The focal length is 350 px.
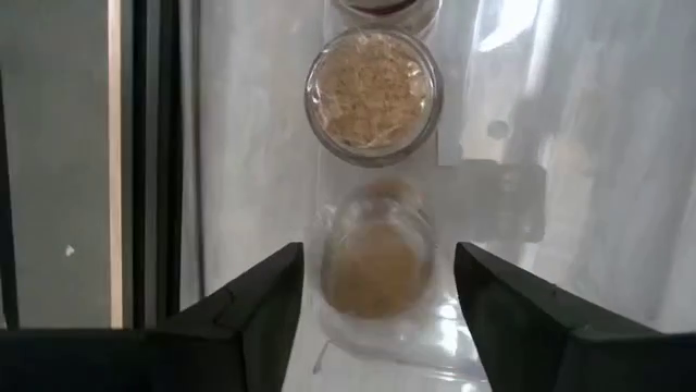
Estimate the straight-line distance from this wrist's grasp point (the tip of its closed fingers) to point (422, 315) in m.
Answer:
0.068

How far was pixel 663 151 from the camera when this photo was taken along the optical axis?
13.4cm

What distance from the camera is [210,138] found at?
16.5 cm

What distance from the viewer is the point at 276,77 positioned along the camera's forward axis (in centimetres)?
15.5

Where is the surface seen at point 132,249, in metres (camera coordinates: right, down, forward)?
(-0.107, 0.025, 0.172)

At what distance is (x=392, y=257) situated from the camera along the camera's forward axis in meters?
0.088

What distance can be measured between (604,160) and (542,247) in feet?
0.137

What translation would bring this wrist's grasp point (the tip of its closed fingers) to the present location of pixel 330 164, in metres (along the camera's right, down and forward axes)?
(-0.019, -0.034, 0.048)

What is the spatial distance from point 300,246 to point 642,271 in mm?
141

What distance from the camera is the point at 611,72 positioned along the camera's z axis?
5.19 inches

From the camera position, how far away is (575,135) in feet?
0.453

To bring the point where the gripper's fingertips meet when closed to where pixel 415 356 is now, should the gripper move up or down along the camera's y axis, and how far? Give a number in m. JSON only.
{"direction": "down", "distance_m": 0.056}

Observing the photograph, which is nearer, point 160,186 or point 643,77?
point 643,77

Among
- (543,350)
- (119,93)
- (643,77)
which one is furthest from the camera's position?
(119,93)

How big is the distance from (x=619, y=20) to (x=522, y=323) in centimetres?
12.5

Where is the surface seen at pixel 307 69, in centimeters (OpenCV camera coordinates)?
(-1.9, -5.6, 15.2)

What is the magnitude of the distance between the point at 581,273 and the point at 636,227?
0.028m

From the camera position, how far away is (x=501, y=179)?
14.6 centimetres

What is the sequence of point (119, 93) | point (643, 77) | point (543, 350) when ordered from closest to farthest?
point (543, 350)
point (643, 77)
point (119, 93)

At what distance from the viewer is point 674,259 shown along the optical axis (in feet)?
0.460

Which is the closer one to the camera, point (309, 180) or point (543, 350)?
point (543, 350)

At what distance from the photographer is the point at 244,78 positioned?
0.515 ft

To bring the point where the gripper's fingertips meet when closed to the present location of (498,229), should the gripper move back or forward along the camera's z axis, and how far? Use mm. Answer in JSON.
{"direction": "forward", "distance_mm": 40}

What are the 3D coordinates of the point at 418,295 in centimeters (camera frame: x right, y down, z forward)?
(1.7, 2.5, 9.1)

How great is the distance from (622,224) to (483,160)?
0.201 ft

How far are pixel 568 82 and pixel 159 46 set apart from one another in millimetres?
170

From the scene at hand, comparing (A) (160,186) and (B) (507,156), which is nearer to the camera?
(B) (507,156)
